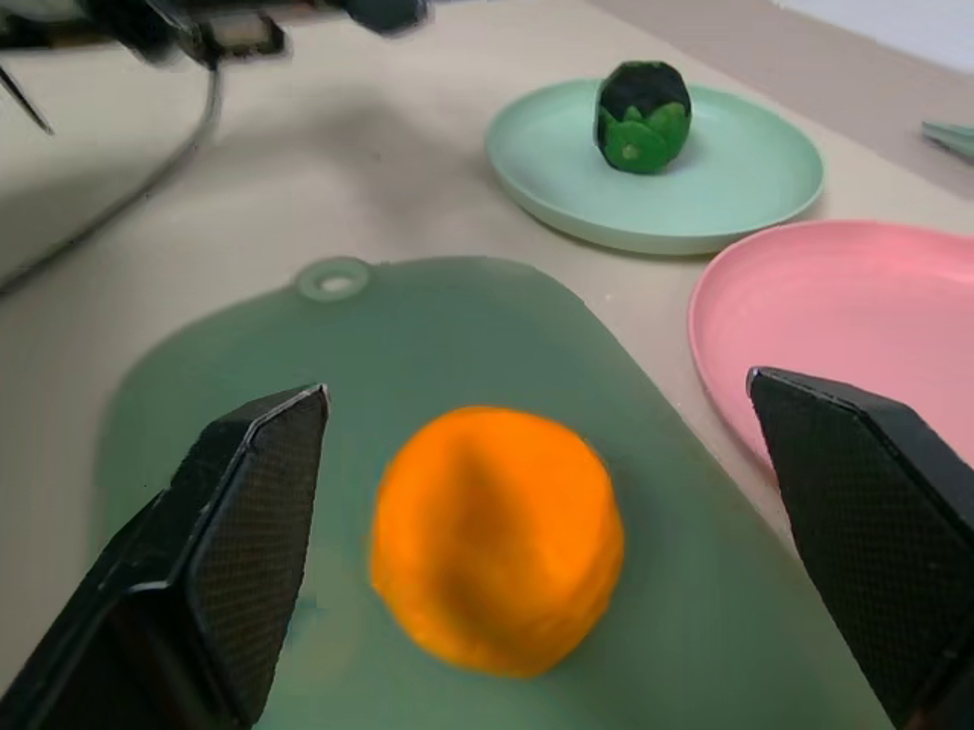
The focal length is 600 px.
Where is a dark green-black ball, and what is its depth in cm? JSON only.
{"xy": [644, 113], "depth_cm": 34.1}
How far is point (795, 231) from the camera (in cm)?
30.9
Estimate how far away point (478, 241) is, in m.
0.323
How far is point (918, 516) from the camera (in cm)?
6.3
